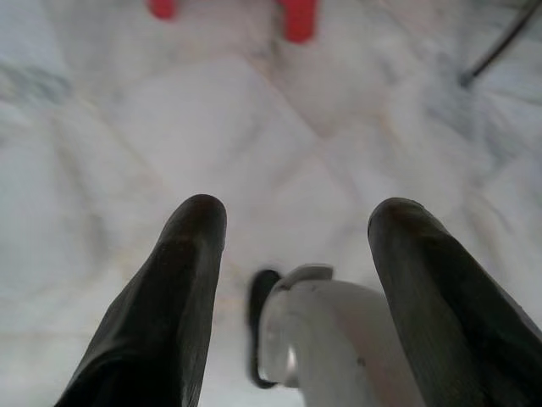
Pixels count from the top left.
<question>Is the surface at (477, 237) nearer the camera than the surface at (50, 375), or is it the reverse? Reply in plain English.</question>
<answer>The surface at (50, 375) is nearer.</answer>
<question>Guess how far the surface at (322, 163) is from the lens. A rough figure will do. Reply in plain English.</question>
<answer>26in, roughly.</answer>
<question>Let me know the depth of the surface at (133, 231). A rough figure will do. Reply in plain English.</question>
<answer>Maybe 25in.</answer>
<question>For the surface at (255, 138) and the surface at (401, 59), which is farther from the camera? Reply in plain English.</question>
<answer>The surface at (401, 59) is the more distant one.</answer>
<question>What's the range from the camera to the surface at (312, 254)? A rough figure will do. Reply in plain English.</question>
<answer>It's about 25in away.</answer>
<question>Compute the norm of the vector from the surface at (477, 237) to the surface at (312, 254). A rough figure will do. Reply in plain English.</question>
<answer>14in</answer>
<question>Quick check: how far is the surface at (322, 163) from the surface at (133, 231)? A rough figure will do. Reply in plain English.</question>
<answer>Around 15in, point to point.</answer>
